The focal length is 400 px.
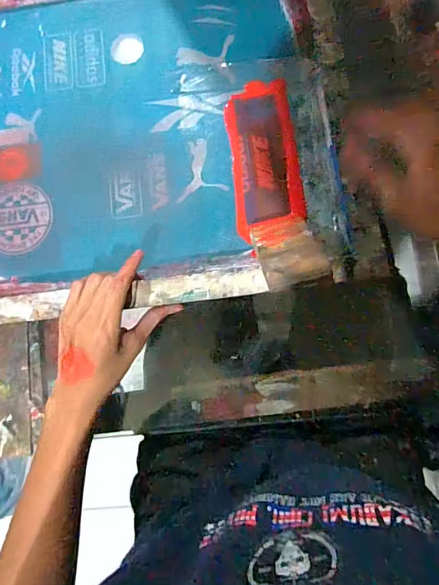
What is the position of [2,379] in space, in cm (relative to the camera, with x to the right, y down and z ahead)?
(-25.4, 9.6, 48.1)

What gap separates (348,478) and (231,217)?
0.29m

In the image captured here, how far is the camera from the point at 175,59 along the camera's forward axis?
1.460 ft

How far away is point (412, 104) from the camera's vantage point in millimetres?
420

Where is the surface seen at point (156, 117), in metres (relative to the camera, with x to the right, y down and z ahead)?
(-0.077, -0.215, 0.450)

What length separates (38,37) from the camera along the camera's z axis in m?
0.46

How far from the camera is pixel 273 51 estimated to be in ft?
1.42

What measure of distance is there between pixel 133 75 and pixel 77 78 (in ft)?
0.24

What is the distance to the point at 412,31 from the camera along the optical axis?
447 mm

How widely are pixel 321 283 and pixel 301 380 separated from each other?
0.359ft

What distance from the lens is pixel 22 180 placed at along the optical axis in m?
0.46

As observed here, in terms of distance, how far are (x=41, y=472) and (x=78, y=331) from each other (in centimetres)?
13.0

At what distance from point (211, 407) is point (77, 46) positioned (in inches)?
18.70

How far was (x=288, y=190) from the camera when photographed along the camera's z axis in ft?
1.46

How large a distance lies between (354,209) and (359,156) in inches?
2.27

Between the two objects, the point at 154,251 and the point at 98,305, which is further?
the point at 154,251

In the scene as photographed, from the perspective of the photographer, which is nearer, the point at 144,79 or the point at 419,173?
the point at 419,173

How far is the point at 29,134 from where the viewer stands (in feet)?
1.50

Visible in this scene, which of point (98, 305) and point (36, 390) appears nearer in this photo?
point (98, 305)

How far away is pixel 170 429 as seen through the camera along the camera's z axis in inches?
18.83

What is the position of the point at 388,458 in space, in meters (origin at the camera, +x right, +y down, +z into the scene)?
(0.160, 0.151, 0.424)
